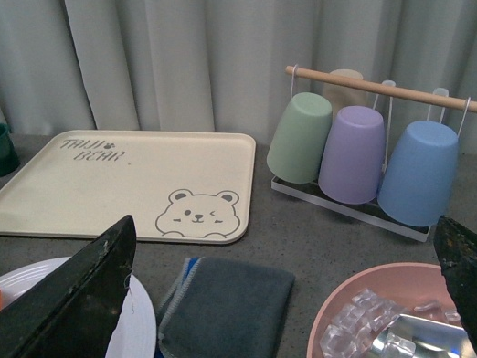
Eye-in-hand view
### Relative to the TCP, is the plate at column 143, row 325 off to the right? (Y/N)
N

### Relative to the TCP, is the pink bowl at column 393, row 277 off to the right? (Y/N)
Y

### How far is the pink bowl at column 393, row 277 beyond where the jaws currently end, along the gripper axis? Roughly is fine.
approx. 14cm

### What is the forward (approach-axis) distance from the jaw tips to the plate at column 143, row 325? Roughly is fine.
approx. 13cm

### In the image, to point at the plate at column 143, row 325, up or down for the end effector?
down

